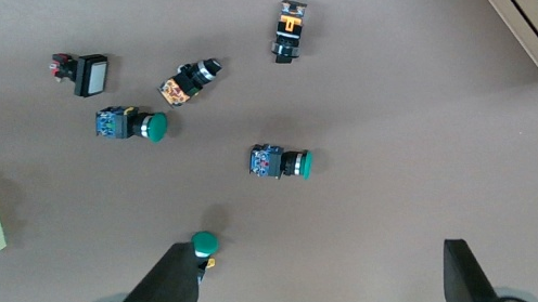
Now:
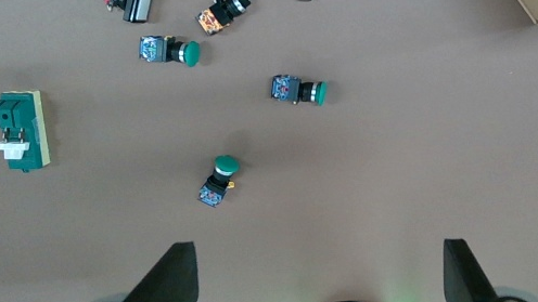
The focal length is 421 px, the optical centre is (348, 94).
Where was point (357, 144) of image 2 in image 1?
[349, 214]
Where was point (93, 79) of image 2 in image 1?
[48, 156]
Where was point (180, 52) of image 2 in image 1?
[143, 127]
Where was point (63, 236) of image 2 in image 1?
out of view
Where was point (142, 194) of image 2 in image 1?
[113, 274]
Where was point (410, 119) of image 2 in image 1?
[407, 186]
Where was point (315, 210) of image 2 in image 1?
[305, 284]
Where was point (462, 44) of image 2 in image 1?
[465, 104]
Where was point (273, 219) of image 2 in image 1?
[260, 294]
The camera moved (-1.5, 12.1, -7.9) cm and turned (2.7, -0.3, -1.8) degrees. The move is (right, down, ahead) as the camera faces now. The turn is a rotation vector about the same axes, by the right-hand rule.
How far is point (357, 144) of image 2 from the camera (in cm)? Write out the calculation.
Same point in image 1: (349, 214)
Lens distortion: small
Without the rotation = (349, 214) rotated by (-2.7, 0.3, 1.8) degrees = (347, 236)
Disparity in y = 236 - 144 = 92 px
Pixels from centre = 236 - 94 = 142 px
Depth = (focal length * move down - pixels from centre * move ahead) / disparity = (421 * 12.1 - 142 * (-7.9)) / 92 = (5094.1 - (-1121.8)) / 92 = 6215.9 / 92 = 67.6 cm
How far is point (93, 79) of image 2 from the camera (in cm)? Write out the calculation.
Same point in image 1: (48, 156)
Lens distortion: small
Without the rotation = (48, 156) rotated by (-2.7, 0.3, 1.8) degrees = (47, 167)
Disparity in y = 167 - 79 = 88 px
Pixels from centre = 167 - 94 = 73 px
Depth = (focal length * move down - pixels from centre * move ahead) / disparity = (421 * 12.1 - 73 * (-7.9)) / 88 = (5094.1 - (-576.7)) / 88 = 5670.8 / 88 = 64.4 cm
